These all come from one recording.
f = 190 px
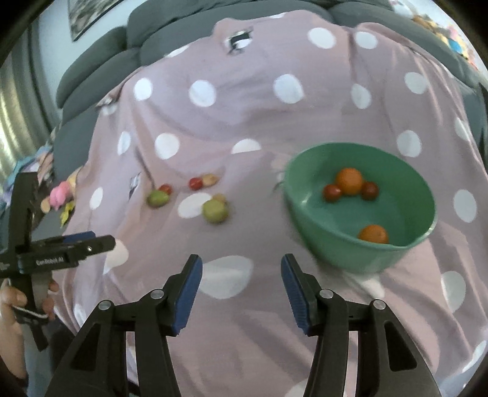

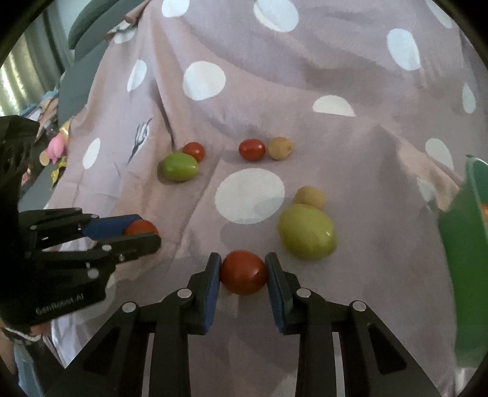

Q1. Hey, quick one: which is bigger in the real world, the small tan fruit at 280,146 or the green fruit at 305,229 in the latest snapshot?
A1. the green fruit

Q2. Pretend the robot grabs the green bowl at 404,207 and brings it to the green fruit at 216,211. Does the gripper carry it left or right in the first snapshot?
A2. left

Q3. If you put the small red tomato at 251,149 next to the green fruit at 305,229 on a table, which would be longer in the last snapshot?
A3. the green fruit

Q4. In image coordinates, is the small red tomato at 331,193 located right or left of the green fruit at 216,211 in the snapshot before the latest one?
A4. right

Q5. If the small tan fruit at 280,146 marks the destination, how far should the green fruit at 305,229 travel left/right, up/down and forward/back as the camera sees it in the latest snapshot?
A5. 0.1cm to the left, then 7.9cm up, then 7.4cm forward

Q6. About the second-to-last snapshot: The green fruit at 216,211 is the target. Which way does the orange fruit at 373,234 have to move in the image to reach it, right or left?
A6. left

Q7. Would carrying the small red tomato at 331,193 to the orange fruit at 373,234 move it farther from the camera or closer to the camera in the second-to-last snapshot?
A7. closer

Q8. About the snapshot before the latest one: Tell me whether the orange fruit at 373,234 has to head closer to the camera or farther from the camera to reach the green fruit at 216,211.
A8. farther

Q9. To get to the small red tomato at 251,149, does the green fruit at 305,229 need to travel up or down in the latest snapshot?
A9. up

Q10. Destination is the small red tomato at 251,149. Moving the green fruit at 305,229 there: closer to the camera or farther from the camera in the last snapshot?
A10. farther

